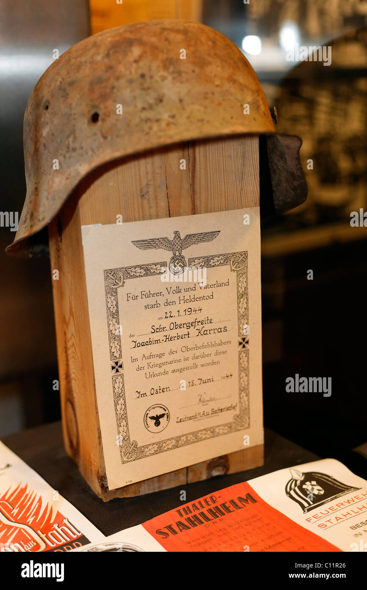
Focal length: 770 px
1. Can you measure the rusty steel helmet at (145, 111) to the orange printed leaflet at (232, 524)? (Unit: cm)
37.8 centimeters
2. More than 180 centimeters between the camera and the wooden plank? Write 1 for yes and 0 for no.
0
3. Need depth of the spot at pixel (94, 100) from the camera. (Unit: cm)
66.5 centimeters
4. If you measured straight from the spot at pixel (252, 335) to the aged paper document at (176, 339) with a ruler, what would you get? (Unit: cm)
8.8 centimeters
